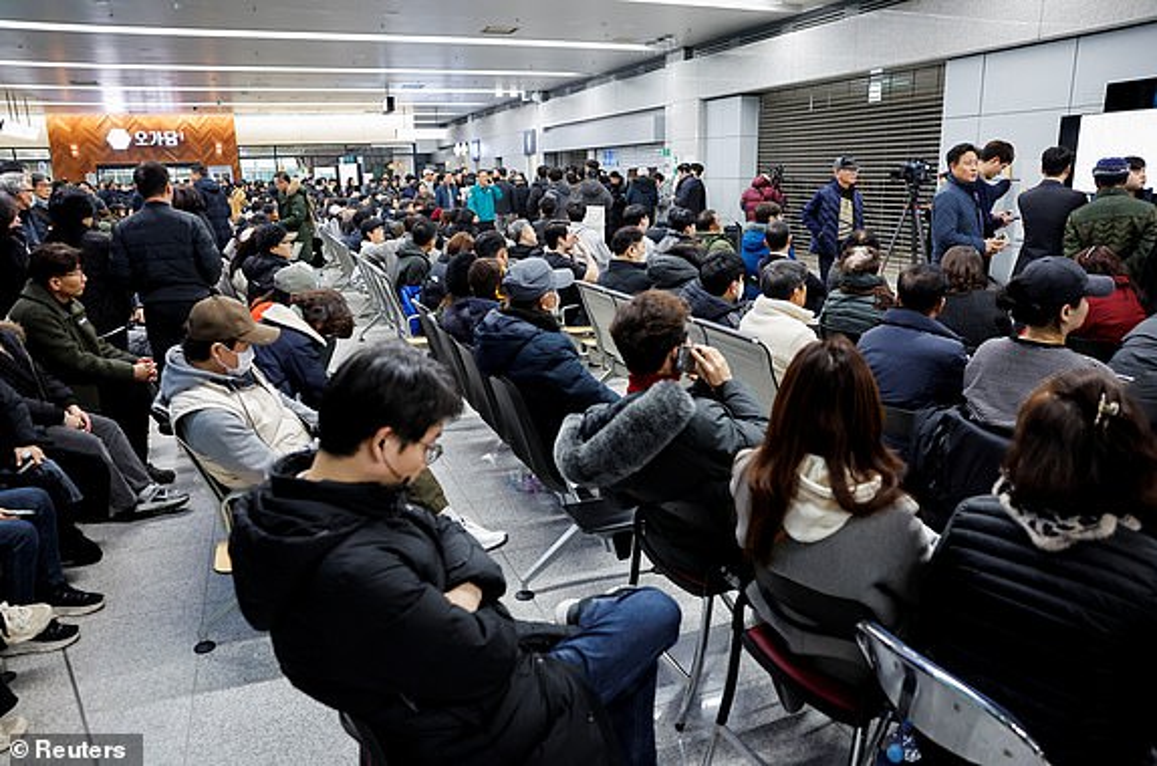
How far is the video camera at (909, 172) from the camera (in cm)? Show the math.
Edge pixels: (889, 172), (934, 172)
Actual span ~ 36.7 cm
Apparent span = 934 - 889 = 45 px
Focal length ~ 790 px
Distance = focal length * actual span / apparent span = 790 * 36.7 / 45 = 644.3 cm
